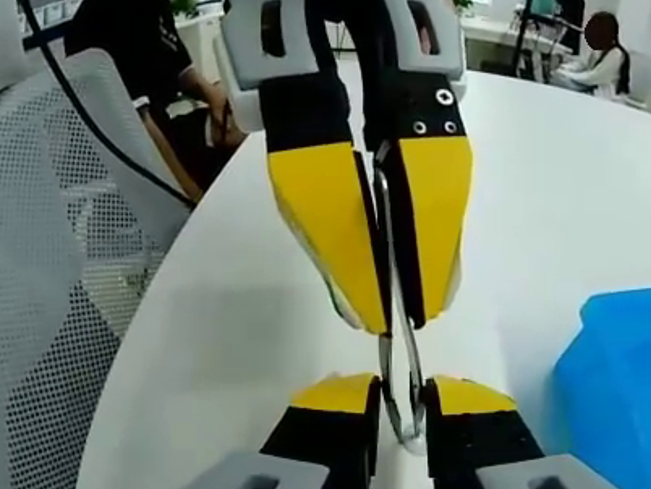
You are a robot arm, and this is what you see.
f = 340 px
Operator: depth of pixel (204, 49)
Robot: 109.0 inches
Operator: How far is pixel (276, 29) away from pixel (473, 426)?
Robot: 4.7 inches
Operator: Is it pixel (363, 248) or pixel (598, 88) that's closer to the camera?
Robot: pixel (363, 248)
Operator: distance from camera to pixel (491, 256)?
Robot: 8.4 inches
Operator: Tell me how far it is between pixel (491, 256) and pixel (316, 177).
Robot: 7.1 inches
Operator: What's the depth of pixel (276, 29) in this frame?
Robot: 3.4 inches
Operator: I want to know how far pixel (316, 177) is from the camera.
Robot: 3.1 inches
